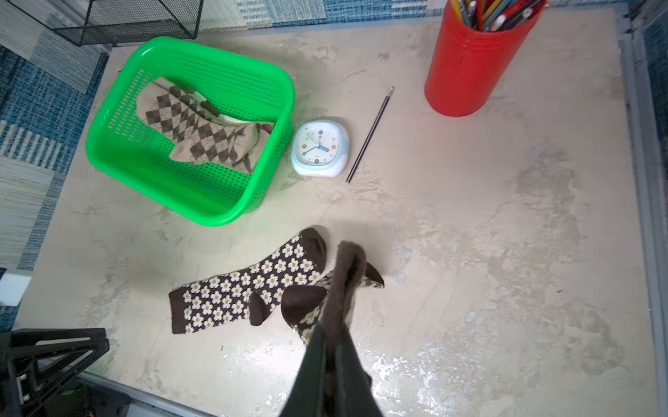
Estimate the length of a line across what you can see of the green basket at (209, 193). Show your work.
Physical size ≈ 26.8 cm
Endpoints: (158, 202), (228, 52)
Apparent size = sqrt((228 - 158)^2 + (202 - 52)^2) = 166 px
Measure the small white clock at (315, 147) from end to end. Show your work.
Physical size ≈ 10.3 cm
Endpoints: (292, 146), (349, 150)
Apparent size = sqrt((349 - 292)^2 + (150 - 146)^2) = 57 px
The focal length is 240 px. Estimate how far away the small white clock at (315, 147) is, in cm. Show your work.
Depth = focal length * physical size / apparent size = 240 * 10.3 / 57 = 43.4 cm
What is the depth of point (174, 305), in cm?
43.6
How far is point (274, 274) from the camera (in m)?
0.413
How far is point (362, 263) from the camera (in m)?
0.103
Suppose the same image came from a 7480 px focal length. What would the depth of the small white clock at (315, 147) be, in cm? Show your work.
Depth = focal length * physical size / apparent size = 7480 * 10.3 / 57 = 1351.6 cm
